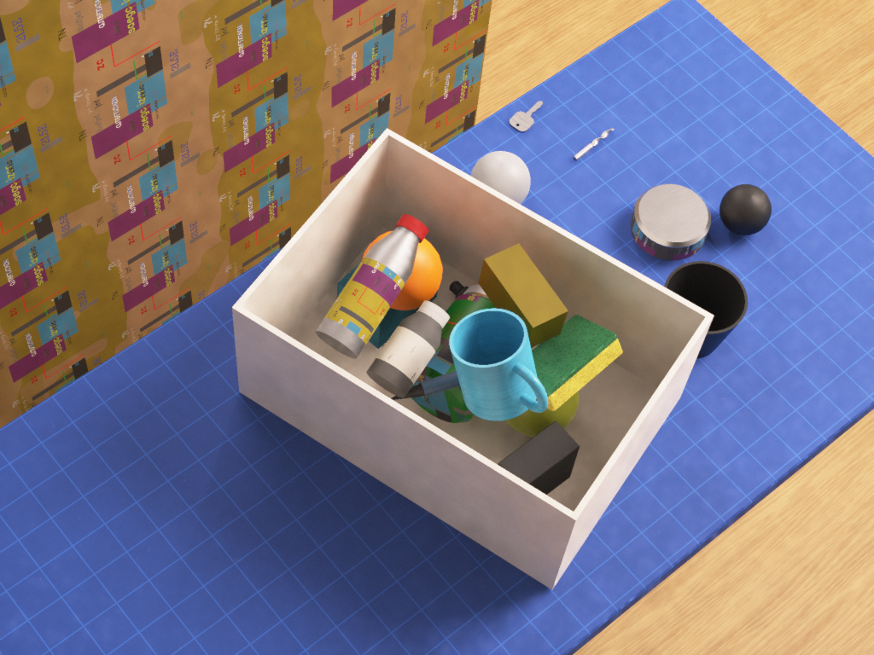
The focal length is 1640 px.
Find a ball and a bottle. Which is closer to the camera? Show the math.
Ball: pixel (504, 175), depth ≈ 177.6 cm
Bottle: pixel (372, 288), depth ≈ 155.9 cm
Comparison: 155.9 < 177.6
Answer: bottle
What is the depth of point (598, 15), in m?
3.074
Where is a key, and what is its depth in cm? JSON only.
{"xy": [524, 118], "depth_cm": 189.2}
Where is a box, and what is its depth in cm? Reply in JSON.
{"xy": [544, 459], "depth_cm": 159.4}
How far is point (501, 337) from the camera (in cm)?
157.0
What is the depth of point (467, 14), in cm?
239.5
